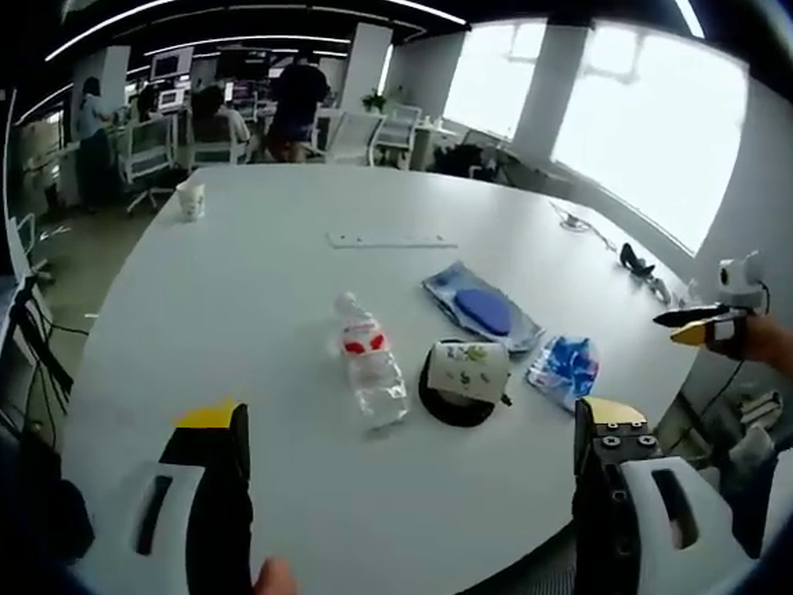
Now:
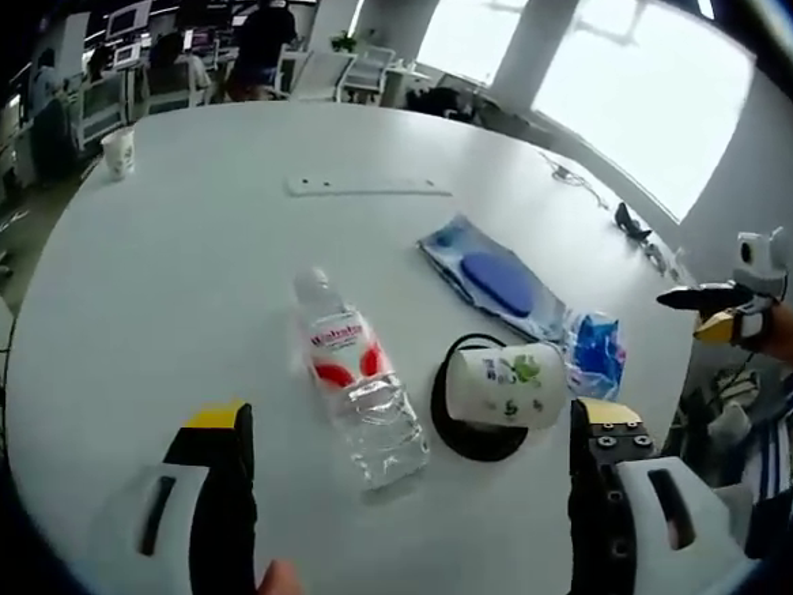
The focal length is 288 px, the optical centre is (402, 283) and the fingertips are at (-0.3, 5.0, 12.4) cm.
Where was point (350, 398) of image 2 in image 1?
[364, 362]
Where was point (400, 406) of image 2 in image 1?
[393, 371]
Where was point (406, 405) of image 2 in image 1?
[397, 370]
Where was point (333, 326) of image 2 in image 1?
[357, 323]
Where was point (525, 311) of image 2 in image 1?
[504, 331]
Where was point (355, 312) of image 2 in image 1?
[371, 317]
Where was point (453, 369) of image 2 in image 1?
[432, 356]
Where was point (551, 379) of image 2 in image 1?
[495, 361]
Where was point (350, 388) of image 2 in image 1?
[364, 355]
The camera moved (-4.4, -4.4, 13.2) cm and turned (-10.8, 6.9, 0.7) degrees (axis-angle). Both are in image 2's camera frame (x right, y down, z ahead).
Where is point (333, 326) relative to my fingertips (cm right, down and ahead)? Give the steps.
In image 1: (357, 323)
Lens distortion: small
Without the rotation = (357, 323) rotated by (10.8, -6.9, -0.7) degrees = (321, 269)
Disparity in y = 269 − 326 = -57 px
Pixels from centre = 269 − 283 = -14 px
Depth = (focal length × move down − pixels from centre × move ahead) ÷ disparity = (288 × (-4.4) − (-14) × 13.2) ÷ (-57) = (-1267.2 − (-184.8)) ÷ (-57) = -1082.4 ÷ (-57) = 19.0 cm
Right of the camera = (x − centre x) × depth ÷ focal length = (333 − 402) × 19.0 ÷ 288 = -4.6 cm
Down from the camera = (y − centre y) × depth ÷ focal length = (326 − 283) × 19.0 ÷ 288 = 2.8 cm
Offset = (right, down, depth) − fingertips = (-4.6, 2.8, 19.0) − (-0.3, 5.0, 12.4) = (-4.3, -2.2, 6.6) cm
Between the fingers? no
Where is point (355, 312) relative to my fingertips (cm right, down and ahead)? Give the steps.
In image 1: (371, 317)
Lens distortion: small
Without the rotation = (371, 317) rotated by (10.8, -6.9, -0.7) degrees = (335, 263)
Disparity in y = 263 − 312 = -49 px
Pixels from centre = 263 − 283 = -20 px
Depth = (focal length × move down − pixels from centre × move ahead) ÷ disparity = (288 × (-4.4) − (-20) × 13.2) ÷ (-49) = (-1267.2 − (-264)) ÷ (-49) = -1003.2 ÷ (-49) = 20.5 cm
Right of the camera = (x − centre x) × depth ÷ focal length = (355 − 402) × 20.5 ÷ 288 = -3.3 cm
Down from the camera = (y − centre y) × depth ÷ focal length = (312 − 283) × 20.5 ÷ 288 = 2.1 cm
Offset = (right, down, depth) − fingertips = (-3.3, 2.1, 20.5) − (-0.3, 5.0, 12.4) = (-3.0, -2.9, 8.1) cm
Between the fingers? no
